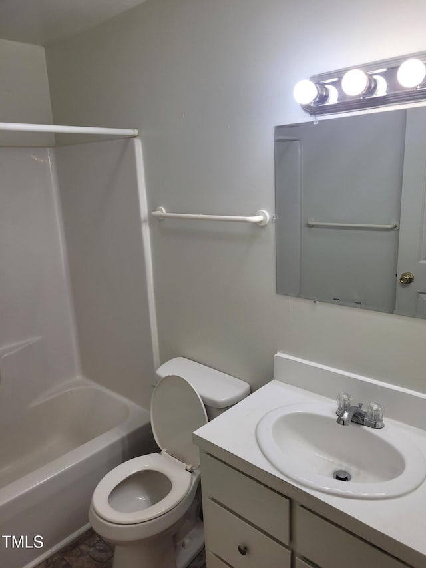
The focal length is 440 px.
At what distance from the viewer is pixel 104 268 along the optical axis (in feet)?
8.00

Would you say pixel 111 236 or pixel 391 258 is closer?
pixel 391 258

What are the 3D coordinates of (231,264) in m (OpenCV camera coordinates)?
(0.08, -0.08, 1.82)

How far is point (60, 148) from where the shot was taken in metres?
2.50

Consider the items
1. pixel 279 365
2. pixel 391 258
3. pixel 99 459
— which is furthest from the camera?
pixel 99 459

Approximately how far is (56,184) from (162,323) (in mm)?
1097

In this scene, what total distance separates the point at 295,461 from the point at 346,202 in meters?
0.84

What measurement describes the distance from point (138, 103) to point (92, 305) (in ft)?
3.89

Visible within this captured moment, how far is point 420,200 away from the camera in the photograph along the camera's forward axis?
1.28 meters

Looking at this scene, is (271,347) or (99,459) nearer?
(271,347)

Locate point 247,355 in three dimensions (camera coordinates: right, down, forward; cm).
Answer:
(15, 30, 187)

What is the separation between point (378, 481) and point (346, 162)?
987mm

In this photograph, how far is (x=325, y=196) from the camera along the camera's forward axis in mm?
1477

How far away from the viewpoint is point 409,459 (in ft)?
4.12

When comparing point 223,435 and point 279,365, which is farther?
point 279,365

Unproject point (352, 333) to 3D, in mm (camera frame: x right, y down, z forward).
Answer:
(481, 172, 1521)

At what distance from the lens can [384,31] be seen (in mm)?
1257

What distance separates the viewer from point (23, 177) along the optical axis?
2479 mm

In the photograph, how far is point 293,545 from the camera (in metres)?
1.27

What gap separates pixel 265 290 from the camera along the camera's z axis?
1.73 m

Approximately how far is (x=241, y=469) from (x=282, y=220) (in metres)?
0.85

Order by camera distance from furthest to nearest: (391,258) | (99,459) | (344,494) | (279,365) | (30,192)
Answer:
(30,192), (99,459), (279,365), (391,258), (344,494)

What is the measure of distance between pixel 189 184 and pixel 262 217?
421 millimetres
